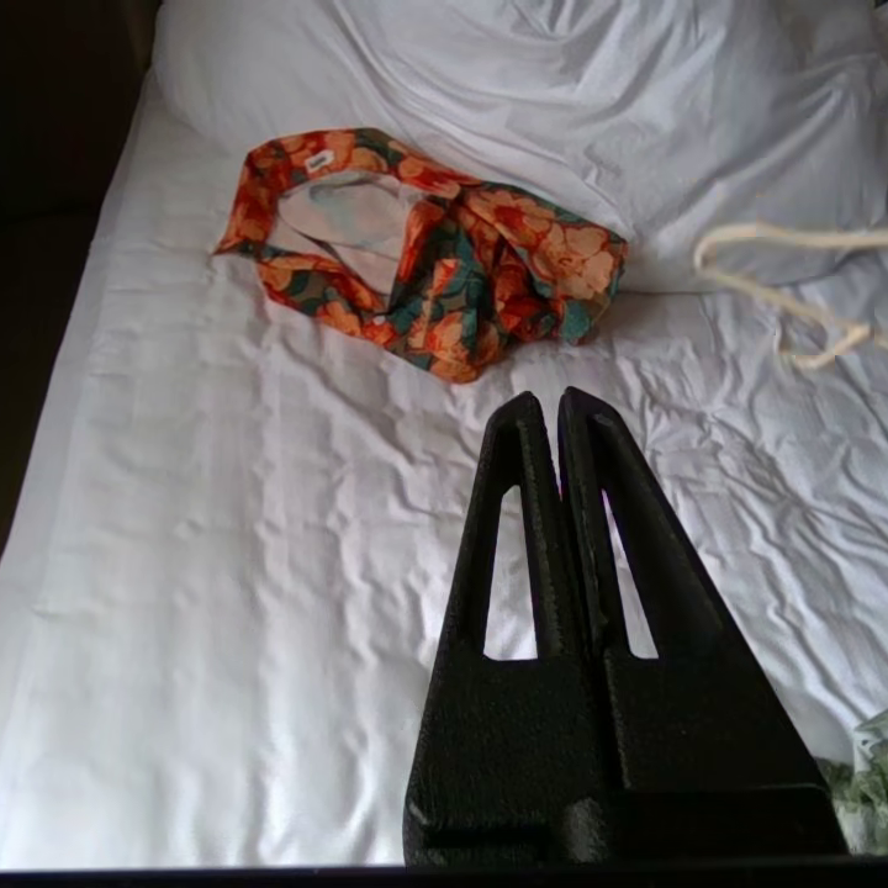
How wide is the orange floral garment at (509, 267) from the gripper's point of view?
Somewhere near 20 centimeters.
